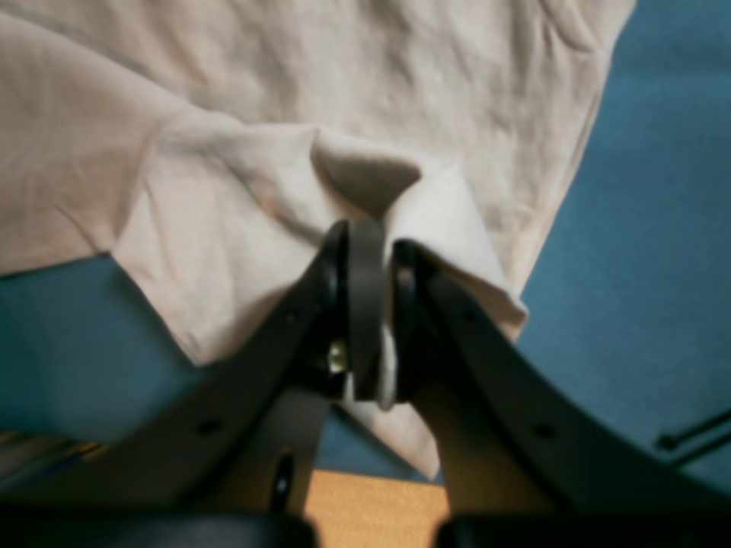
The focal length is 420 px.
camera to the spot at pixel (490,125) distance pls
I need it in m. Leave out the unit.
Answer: 0.155
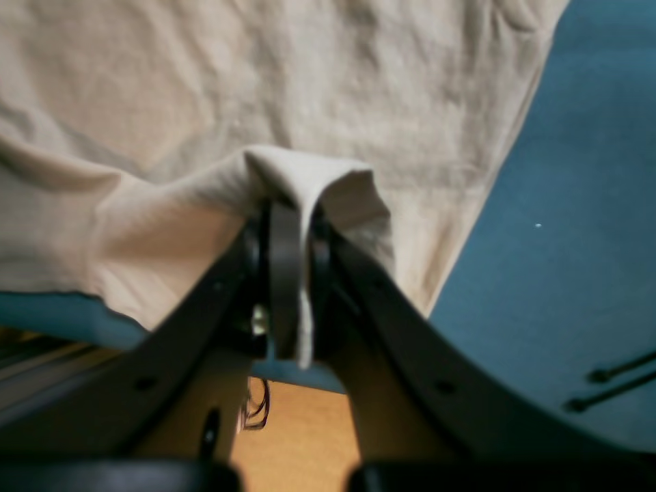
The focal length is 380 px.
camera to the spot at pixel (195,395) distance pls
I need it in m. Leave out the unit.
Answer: 0.060
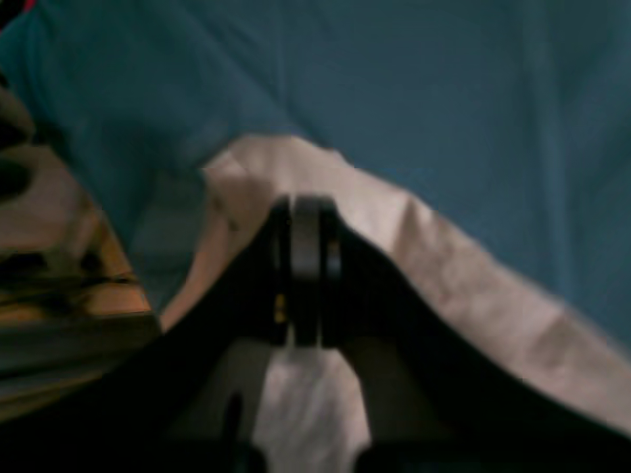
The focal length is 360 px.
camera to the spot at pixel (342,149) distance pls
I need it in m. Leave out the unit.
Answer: 0.194
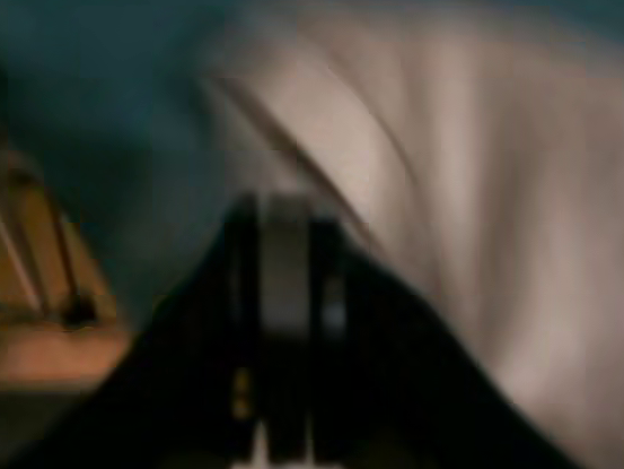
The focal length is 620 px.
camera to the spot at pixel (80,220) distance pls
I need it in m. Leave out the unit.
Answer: 0.264
